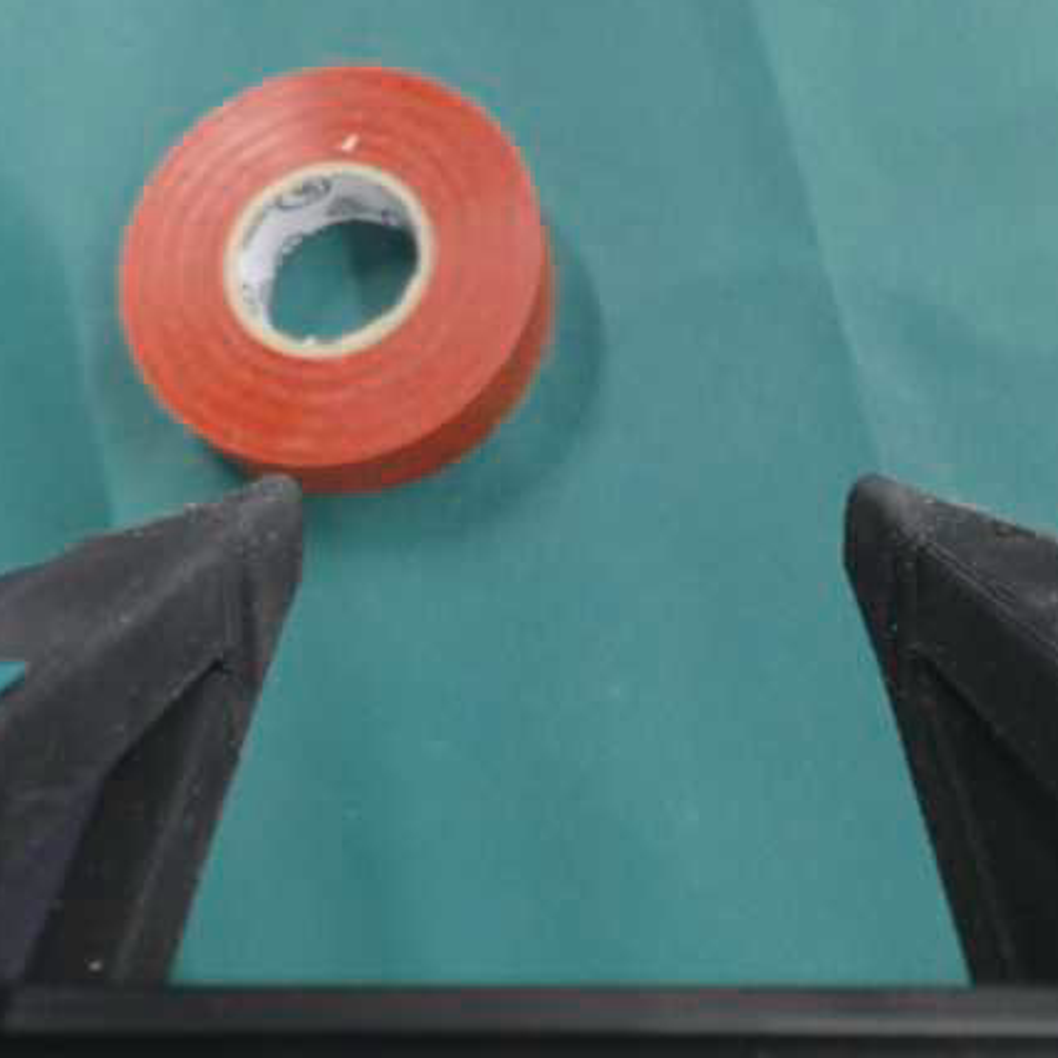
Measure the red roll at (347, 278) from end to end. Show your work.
Actual size ~ 7.5 cm
Opposite edges: (122, 278), (551, 278)
Apparent size = 551 - 122 = 429 px
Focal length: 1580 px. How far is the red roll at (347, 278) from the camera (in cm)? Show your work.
Depth = focal length * actual size / apparent size = 1580 * 7.5 / 429 = 27.6 cm
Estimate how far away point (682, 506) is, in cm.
26.8
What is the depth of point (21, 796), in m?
0.100
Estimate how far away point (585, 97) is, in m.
0.295
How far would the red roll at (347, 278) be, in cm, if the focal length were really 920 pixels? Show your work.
Depth = focal length * actual size / apparent size = 920 * 7.5 / 429 = 16.1 cm
